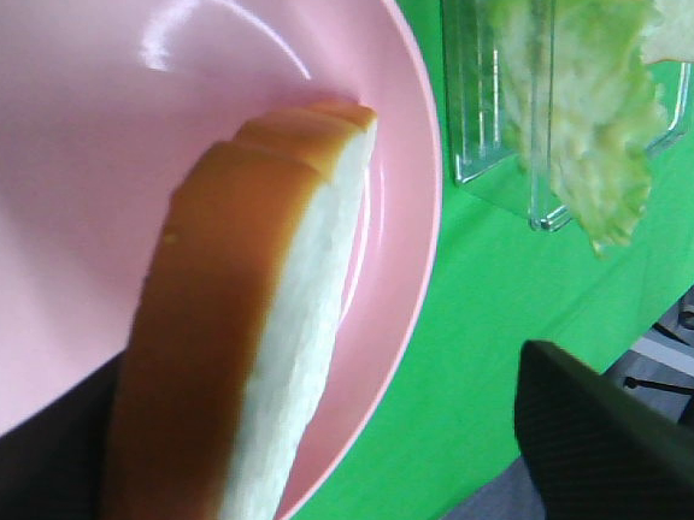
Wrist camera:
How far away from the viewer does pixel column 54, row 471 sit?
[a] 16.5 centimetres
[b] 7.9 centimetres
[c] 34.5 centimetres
[b]
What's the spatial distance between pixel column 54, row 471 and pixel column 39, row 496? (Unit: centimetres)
0.5 centimetres.
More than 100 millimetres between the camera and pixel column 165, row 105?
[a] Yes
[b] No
[a]
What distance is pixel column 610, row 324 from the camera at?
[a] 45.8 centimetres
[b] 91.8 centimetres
[a]
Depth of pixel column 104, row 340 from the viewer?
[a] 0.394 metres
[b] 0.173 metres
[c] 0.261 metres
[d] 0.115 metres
[b]
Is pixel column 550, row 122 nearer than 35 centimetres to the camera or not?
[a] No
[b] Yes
[b]
